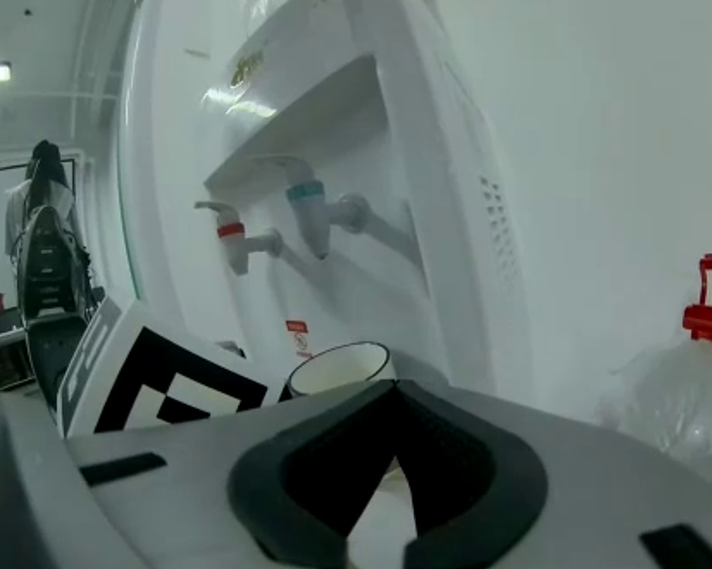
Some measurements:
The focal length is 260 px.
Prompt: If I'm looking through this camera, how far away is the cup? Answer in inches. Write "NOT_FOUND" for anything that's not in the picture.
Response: Somewhere near 8.5 inches.

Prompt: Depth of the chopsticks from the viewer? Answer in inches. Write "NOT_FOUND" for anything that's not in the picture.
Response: NOT_FOUND

